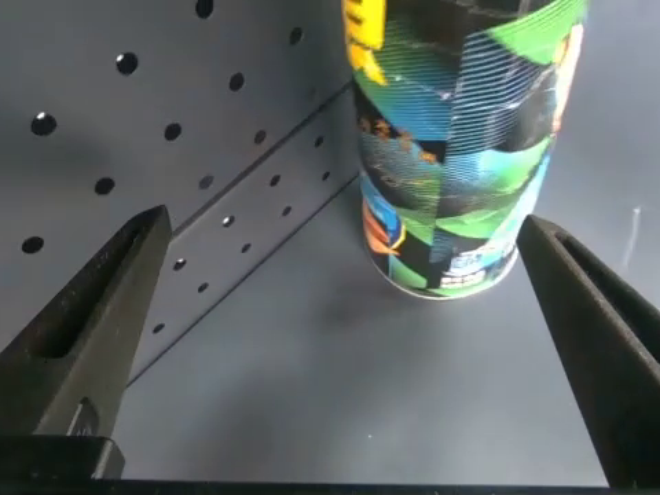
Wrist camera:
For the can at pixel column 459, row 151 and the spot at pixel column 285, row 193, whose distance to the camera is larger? The spot at pixel column 285, row 193
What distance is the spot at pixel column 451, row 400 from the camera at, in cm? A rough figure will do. 17 cm
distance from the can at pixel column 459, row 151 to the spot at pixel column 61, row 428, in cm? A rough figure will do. 11 cm
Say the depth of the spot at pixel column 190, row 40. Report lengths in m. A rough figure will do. 0.12 m
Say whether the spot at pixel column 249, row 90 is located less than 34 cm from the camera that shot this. Yes
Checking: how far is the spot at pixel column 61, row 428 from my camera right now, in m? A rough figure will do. 0.07 m
